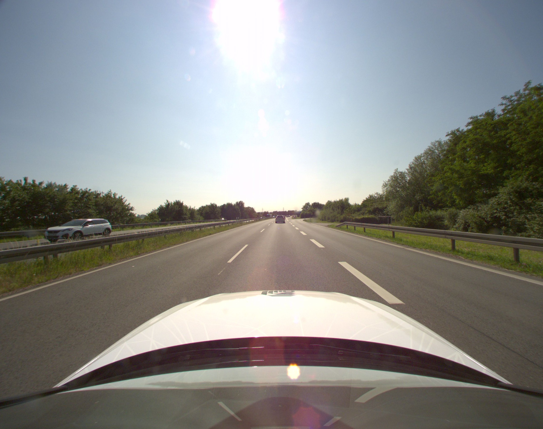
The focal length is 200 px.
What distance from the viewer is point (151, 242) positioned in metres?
10.6

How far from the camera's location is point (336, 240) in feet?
39.0

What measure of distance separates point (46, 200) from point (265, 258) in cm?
2702

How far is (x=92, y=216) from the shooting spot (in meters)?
25.8

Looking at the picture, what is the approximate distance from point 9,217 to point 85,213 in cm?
679

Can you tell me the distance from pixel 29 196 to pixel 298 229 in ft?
86.3

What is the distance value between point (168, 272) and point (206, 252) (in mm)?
2825

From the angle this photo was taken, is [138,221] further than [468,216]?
Yes

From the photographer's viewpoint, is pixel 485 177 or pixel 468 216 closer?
pixel 468 216

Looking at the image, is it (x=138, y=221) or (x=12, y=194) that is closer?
(x=12, y=194)

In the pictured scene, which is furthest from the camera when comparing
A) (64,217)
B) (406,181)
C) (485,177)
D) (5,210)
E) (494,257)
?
(406,181)

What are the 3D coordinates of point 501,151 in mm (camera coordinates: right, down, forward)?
(19210, -5190, 17268)

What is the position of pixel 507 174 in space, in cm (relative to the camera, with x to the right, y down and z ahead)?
(1607, -267, 1405)

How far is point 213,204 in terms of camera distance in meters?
78.0

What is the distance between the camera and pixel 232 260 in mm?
6911

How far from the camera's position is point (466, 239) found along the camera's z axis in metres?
7.00

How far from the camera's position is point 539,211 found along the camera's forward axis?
37.5ft

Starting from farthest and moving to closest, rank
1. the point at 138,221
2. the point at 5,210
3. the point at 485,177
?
the point at 138,221, the point at 5,210, the point at 485,177

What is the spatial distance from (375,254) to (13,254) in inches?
412

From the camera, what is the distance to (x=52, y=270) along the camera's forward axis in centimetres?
577

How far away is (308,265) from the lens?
20.0 feet

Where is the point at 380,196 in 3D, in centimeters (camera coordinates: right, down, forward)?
(3308, -532, 6356)

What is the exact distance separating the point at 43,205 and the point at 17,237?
15.2 ft
